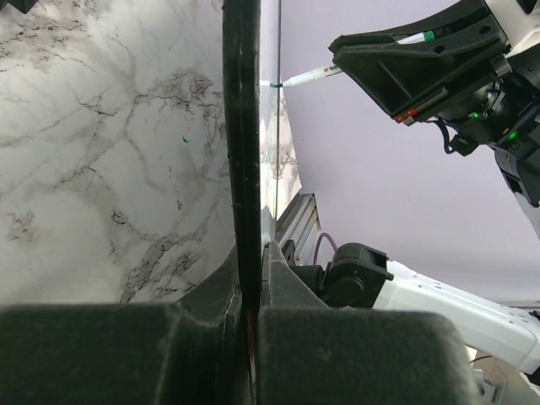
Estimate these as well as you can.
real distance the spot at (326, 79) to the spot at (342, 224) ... 31 centimetres
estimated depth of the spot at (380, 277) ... 39 centimetres
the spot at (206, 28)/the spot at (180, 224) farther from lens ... the spot at (206, 28)
